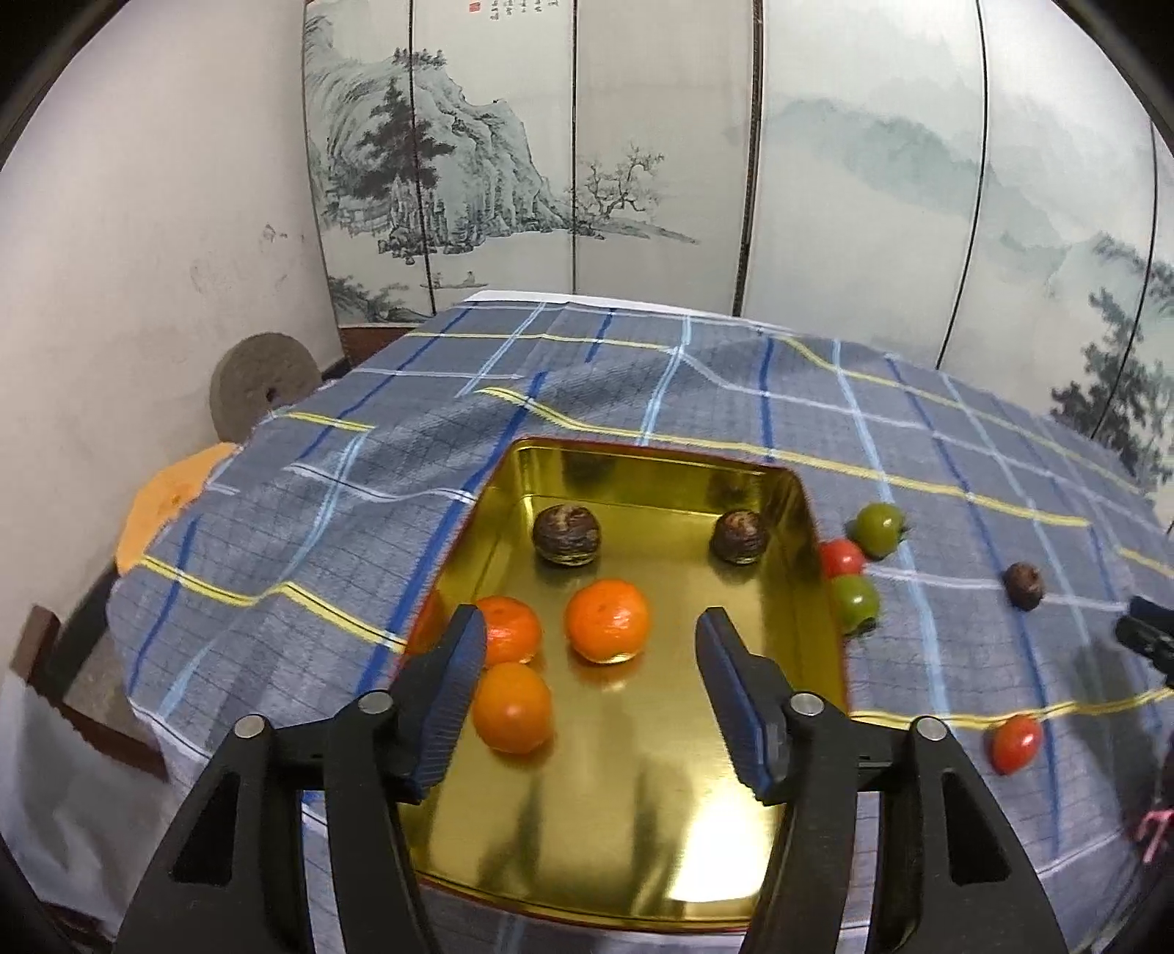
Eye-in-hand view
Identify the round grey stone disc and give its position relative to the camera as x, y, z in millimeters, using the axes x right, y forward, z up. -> [-1085, 1202, 419]
